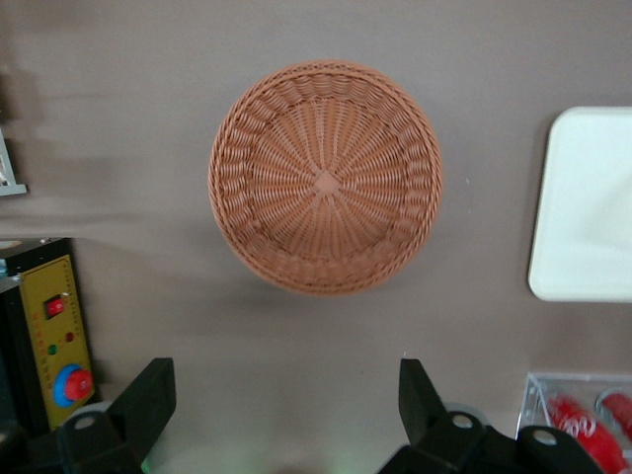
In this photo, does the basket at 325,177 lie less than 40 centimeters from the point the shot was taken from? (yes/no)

No

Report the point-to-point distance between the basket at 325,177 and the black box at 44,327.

Approximately 42.2 centimeters.

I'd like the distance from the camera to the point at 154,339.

About 59.7 centimeters from the camera.

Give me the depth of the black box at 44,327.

Depth: 50.3 centimeters.

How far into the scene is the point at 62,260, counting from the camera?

The depth is 53.8 centimeters.

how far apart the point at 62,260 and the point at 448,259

Close to 55.1 centimeters.

